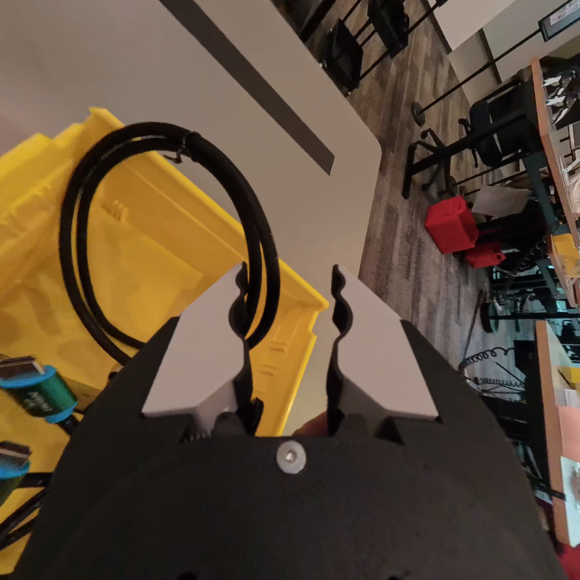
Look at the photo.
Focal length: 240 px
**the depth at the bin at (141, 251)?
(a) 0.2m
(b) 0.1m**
(a) 0.2m

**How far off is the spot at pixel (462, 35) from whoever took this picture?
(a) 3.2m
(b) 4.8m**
(a) 3.2m

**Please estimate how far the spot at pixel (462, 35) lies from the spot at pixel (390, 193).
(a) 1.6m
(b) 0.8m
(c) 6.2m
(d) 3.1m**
(d) 3.1m

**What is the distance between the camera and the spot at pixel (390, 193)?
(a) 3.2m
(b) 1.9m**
(b) 1.9m

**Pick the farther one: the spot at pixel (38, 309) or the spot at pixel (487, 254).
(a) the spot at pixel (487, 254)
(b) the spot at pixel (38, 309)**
(a) the spot at pixel (487, 254)

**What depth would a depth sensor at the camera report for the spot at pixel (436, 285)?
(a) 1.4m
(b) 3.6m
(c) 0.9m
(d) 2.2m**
(d) 2.2m

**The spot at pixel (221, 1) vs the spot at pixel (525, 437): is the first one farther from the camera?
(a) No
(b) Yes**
(a) No

